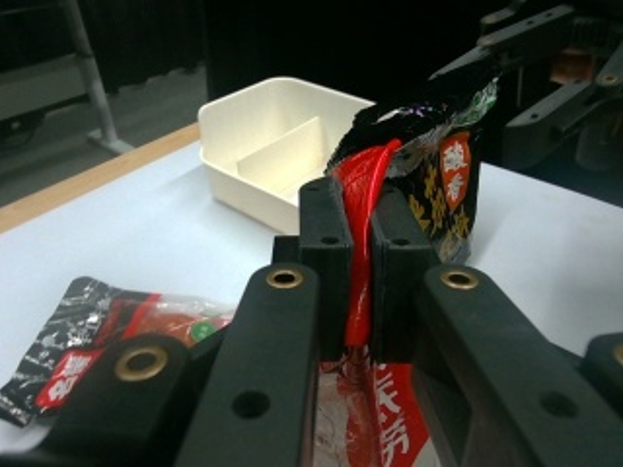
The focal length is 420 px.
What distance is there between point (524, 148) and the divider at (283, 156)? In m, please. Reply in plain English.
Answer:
0.297 meters
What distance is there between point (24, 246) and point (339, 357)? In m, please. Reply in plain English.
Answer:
0.397 meters
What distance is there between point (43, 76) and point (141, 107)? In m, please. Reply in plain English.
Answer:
0.601 meters
